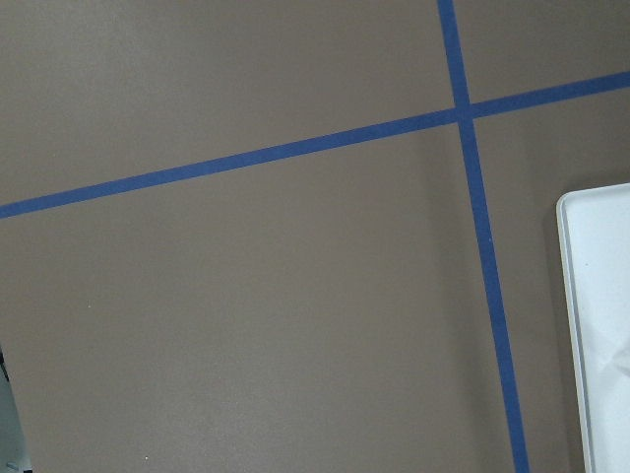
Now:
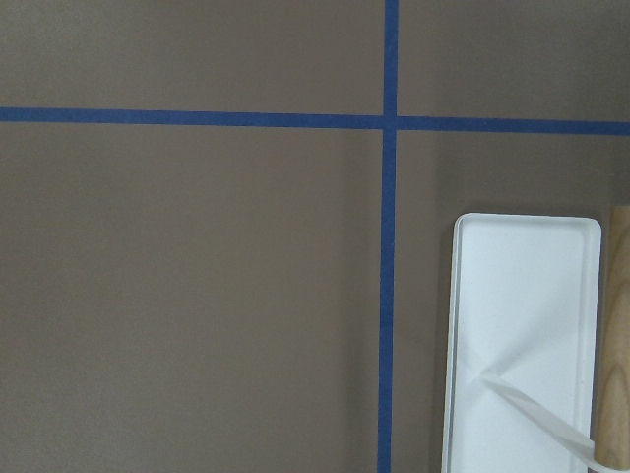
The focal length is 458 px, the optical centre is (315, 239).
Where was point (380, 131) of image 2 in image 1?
[455, 124]
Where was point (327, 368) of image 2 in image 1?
[443, 374]
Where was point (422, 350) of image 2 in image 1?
[542, 343]
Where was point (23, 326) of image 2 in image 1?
[157, 374]
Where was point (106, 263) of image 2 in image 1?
[216, 307]
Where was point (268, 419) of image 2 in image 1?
[394, 430]
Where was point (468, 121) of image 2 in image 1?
[552, 91]
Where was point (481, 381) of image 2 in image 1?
[615, 366]
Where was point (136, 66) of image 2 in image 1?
[203, 117]
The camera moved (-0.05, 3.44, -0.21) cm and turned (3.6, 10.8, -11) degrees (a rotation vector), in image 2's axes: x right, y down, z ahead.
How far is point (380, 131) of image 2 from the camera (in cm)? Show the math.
Match in image 1: (455, 124)
Lens distortion: small
Corrected for the turn = (455, 124) rotated by (-3.6, -10.8, 11) degrees = (380, 177)
Parallax in y = 177 - 131 = 46 px
Pixels from centre = 177 - 239 = -62 px
Depth = (focal length * move down - pixels from centre * move ahead) / parallax = (458 * 3.44 - (-62) * (-0.21)) / 46 = (1575.52 - 13.02) / 46 = 1562.5 / 46 = 34.0 cm
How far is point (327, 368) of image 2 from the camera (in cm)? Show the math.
Match in image 1: (443, 374)
Lens distortion: small
Corrected for the turn = (443, 374) rotated by (-3.6, -10.8, 11) degrees = (326, 415)
Parallax in y = 415 - 368 = 47 px
Pixels from centre = 415 - 239 = 176 px
Depth = (focal length * move down - pixels from centre * move ahead) / parallax = (458 * 3.44 - 176 * (-0.21)) / 47 = (1575.52 - (-36.96)) / 47 = 1612.48 / 47 = 34.3 cm
